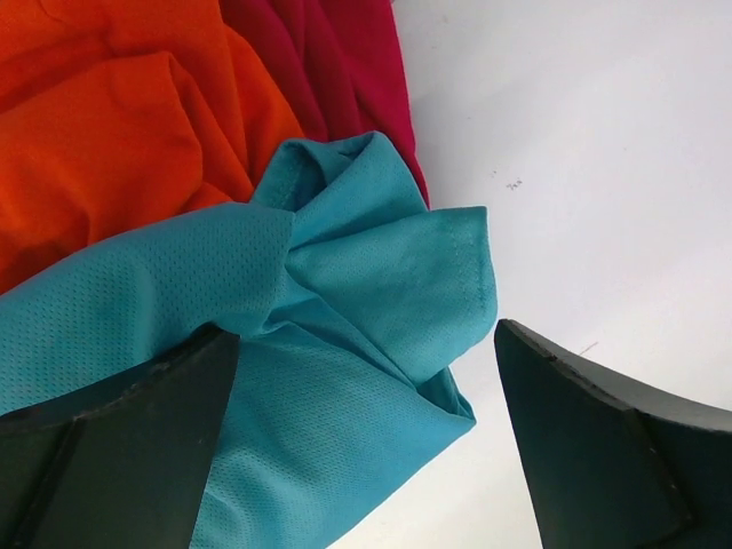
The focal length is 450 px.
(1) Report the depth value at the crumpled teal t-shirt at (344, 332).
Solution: Looks like 158mm.
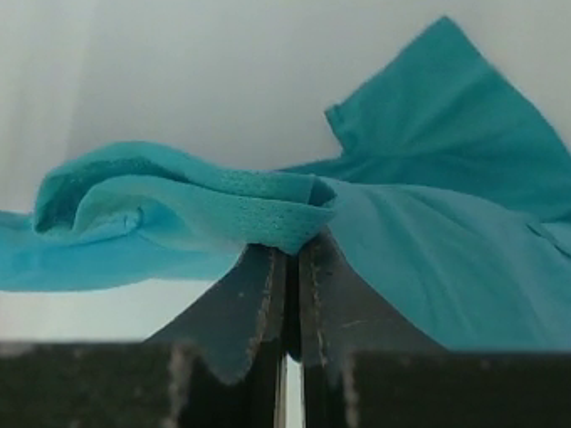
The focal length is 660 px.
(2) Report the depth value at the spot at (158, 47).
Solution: Looks like 730mm.
